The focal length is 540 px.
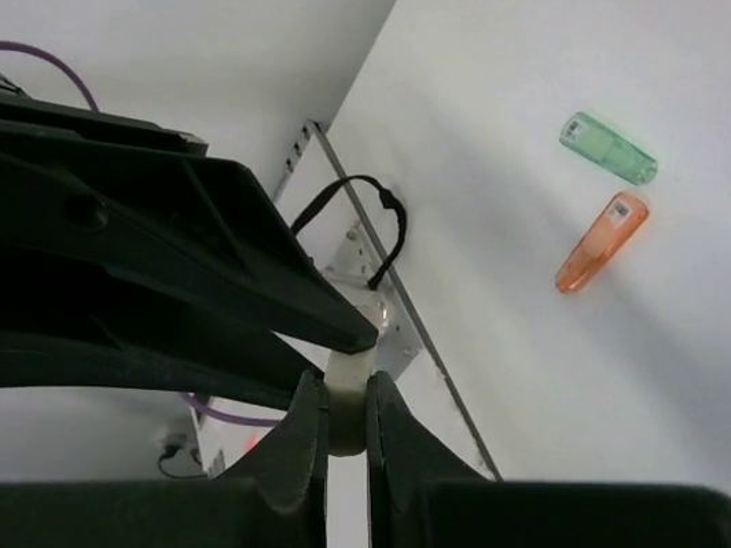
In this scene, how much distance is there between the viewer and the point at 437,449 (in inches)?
3.48

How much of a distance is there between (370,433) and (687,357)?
31.6 centimetres

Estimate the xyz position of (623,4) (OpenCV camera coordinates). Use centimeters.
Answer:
(19.5, -20.4, 41.9)

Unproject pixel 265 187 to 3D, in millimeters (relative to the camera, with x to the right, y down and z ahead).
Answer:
(-167, -144, 911)

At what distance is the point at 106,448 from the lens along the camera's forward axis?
126.8 centimetres

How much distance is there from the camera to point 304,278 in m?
0.16

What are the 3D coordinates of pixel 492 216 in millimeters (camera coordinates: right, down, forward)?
(116, -52, 497)

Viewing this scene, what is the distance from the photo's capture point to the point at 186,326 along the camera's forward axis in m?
0.17

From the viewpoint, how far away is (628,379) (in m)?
0.37

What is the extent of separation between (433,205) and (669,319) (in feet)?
0.88

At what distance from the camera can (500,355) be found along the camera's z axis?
0.47 m

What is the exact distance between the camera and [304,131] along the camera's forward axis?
837 millimetres

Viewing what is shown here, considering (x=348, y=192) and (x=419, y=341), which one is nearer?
(x=419, y=341)

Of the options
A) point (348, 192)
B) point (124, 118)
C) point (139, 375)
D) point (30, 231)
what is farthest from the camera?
point (348, 192)

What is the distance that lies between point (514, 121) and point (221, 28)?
0.43 m

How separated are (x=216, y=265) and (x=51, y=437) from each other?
1284mm

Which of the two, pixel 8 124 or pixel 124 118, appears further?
pixel 124 118

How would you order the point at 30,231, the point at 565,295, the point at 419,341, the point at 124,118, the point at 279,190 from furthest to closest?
the point at 279,190 > the point at 419,341 > the point at 565,295 > the point at 124,118 > the point at 30,231

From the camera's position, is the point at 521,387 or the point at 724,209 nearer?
the point at 724,209

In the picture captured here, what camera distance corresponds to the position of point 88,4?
2.120ft

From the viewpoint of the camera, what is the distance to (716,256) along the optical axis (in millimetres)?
338

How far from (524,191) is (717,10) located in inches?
6.96

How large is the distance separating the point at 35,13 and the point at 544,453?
0.72 m
